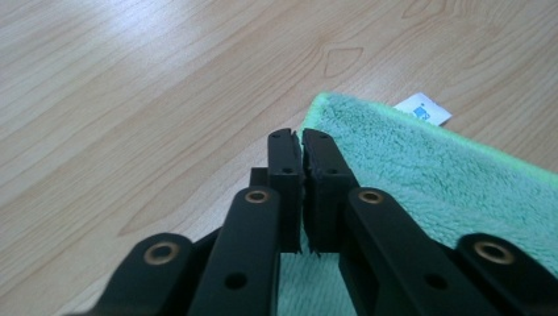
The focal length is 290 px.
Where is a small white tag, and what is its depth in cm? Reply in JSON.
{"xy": [417, 105], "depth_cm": 14.7}
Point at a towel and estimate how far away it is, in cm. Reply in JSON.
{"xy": [467, 190], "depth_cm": 11.2}
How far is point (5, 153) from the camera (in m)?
0.136
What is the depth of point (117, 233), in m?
0.122
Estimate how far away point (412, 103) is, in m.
0.147
